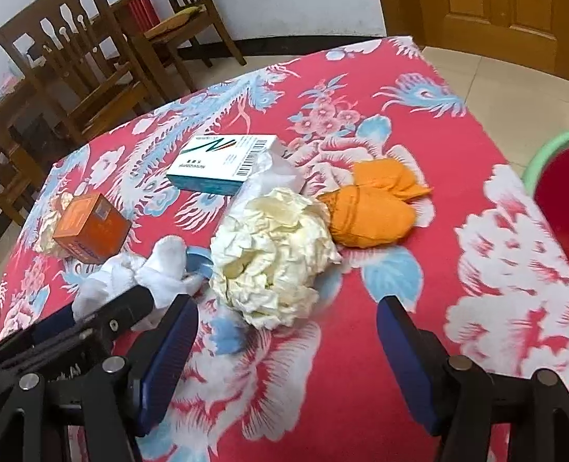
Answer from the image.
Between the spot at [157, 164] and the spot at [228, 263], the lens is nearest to the spot at [228, 263].
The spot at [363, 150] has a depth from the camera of 22.5 centimeters.
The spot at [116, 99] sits 99.4 centimeters from the camera.
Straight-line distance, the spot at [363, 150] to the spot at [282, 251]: 12.5 centimeters.
